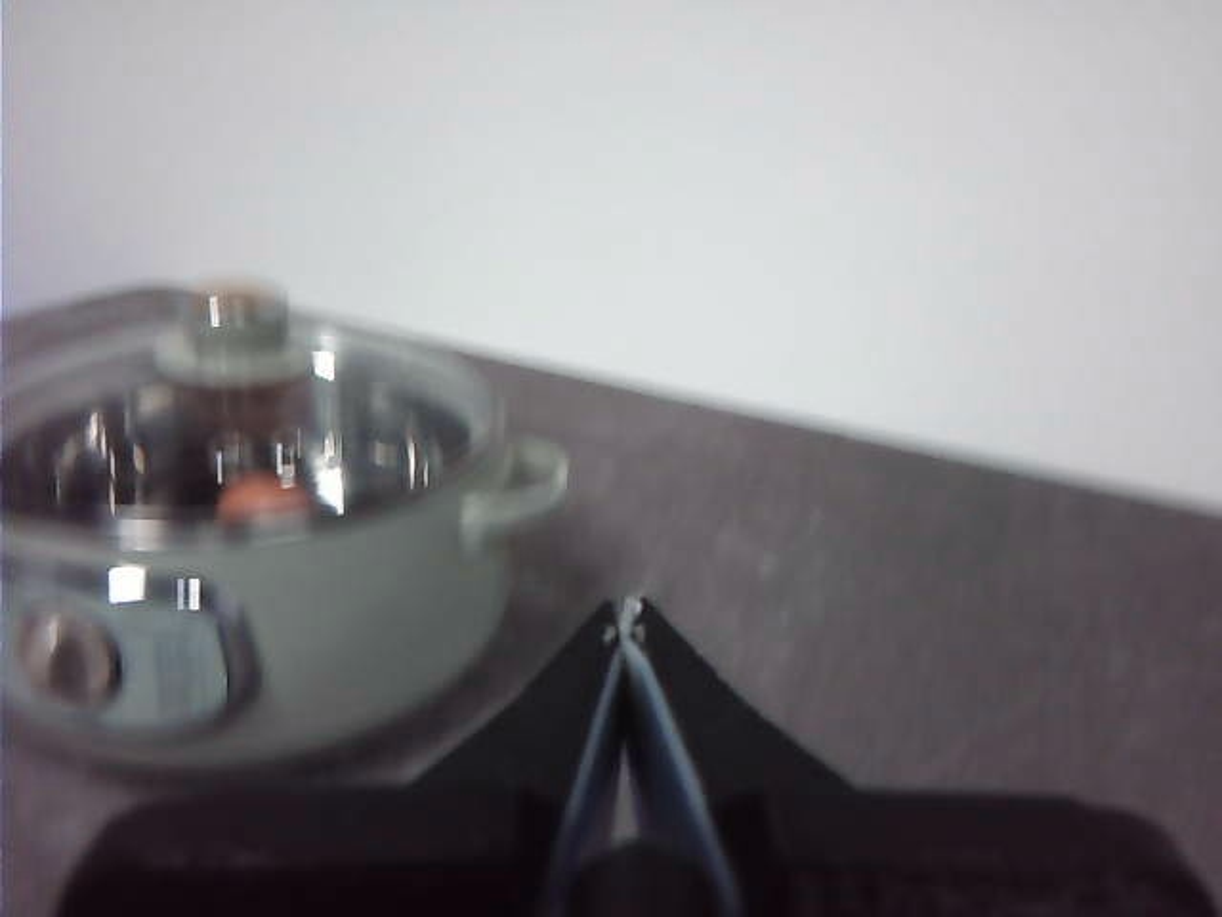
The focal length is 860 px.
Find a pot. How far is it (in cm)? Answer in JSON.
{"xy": [180, 640], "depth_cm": 31.8}
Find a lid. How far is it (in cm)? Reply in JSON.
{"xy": [249, 405], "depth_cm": 41.8}
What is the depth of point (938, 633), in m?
0.525
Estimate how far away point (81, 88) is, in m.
0.978
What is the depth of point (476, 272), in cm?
89.5
